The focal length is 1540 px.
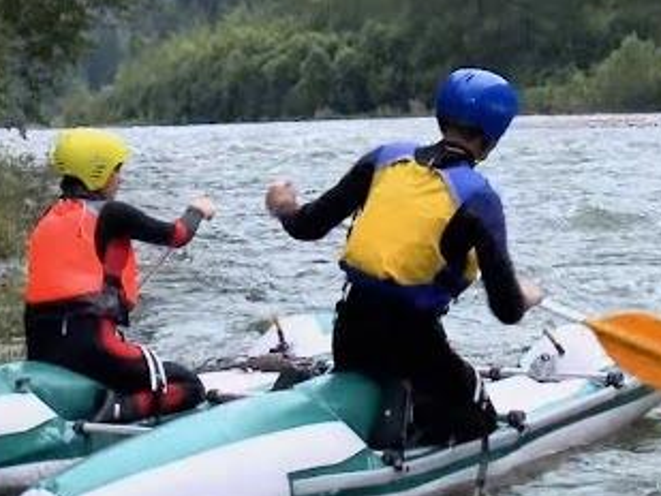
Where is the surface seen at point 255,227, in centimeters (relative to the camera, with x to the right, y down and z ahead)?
(-93, -25, 1910)

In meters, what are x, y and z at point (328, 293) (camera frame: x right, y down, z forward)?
(-0.02, 0.40, 13.30)

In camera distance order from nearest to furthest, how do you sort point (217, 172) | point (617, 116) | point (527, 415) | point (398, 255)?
point (398, 255) < point (527, 415) < point (217, 172) < point (617, 116)

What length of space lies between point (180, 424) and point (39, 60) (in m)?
20.8

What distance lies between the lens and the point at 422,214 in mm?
5876

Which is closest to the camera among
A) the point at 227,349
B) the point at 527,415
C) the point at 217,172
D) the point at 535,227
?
the point at 527,415

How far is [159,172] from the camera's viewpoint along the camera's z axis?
31432 mm

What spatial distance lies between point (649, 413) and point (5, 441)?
144 inches

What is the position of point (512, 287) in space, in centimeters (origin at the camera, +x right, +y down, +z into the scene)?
(68, 15, 581)

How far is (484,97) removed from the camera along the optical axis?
5.85 m

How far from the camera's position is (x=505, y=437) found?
265 inches

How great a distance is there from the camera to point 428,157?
5.94 m

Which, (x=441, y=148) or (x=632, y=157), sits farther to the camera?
(x=632, y=157)

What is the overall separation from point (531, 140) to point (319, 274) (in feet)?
90.8

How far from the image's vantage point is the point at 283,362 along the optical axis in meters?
7.52

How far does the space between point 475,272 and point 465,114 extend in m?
0.64

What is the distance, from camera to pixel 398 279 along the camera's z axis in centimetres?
594

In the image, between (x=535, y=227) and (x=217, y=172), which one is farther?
(x=217, y=172)

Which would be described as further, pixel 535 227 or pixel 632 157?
pixel 632 157

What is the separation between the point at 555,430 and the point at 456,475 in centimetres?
93

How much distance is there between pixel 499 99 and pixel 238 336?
526 centimetres

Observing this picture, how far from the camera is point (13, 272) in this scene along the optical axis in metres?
13.4

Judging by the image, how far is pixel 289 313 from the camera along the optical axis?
12073mm
